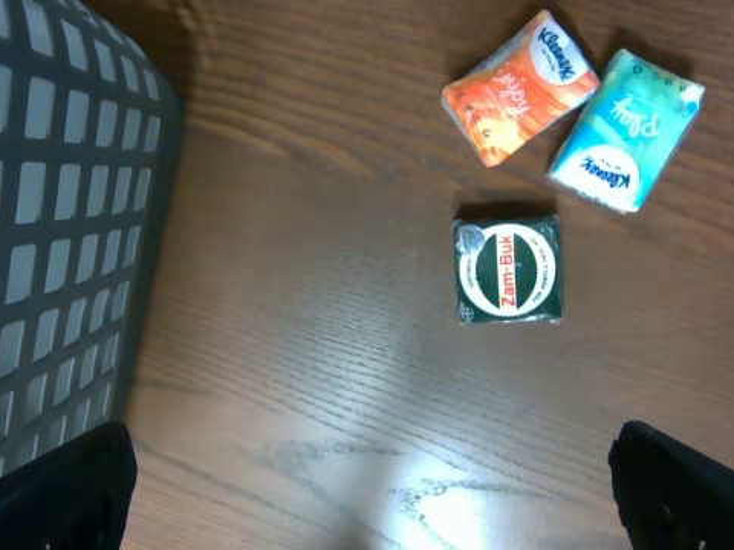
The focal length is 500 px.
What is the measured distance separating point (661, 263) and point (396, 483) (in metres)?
0.228

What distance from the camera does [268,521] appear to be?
0.376 meters

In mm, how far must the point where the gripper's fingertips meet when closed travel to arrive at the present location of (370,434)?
268

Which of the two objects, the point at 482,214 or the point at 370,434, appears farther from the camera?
the point at 370,434

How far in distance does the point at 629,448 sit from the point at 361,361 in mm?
262

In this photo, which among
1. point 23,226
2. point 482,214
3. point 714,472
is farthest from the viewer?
point 482,214

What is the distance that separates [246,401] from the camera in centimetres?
36.5

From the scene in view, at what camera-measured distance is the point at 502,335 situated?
32.5 centimetres

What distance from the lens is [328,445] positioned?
35.8cm

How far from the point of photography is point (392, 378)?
343 mm

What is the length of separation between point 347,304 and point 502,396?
0.120 m

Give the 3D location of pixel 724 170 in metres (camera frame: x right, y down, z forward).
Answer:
(0.210, -0.061, 0.288)

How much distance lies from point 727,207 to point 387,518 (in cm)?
30.2

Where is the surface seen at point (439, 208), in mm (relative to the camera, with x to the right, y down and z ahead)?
(47, -43, 320)

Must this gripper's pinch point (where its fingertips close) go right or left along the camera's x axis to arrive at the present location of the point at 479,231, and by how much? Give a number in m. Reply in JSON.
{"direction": "right", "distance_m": 0.067}

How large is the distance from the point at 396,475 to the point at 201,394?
0.156 meters

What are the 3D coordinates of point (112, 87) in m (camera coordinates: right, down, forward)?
(-0.126, -0.093, 0.245)

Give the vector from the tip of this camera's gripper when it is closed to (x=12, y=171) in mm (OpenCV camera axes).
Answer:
(-139, -75, 100)

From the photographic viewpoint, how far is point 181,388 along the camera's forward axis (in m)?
0.373

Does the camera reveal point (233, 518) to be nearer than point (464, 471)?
No

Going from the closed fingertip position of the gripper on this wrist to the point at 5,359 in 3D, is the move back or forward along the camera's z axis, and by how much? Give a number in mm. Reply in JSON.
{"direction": "forward", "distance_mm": 126}

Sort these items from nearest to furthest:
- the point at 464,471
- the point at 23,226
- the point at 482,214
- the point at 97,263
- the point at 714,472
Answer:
the point at 714,472 < the point at 23,226 < the point at 97,263 < the point at 482,214 < the point at 464,471

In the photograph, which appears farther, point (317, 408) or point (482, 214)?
point (317, 408)

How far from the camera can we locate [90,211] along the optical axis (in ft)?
0.827

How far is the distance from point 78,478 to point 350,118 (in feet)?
0.919

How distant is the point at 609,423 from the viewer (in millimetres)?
321

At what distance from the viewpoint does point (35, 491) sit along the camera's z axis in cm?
6.9
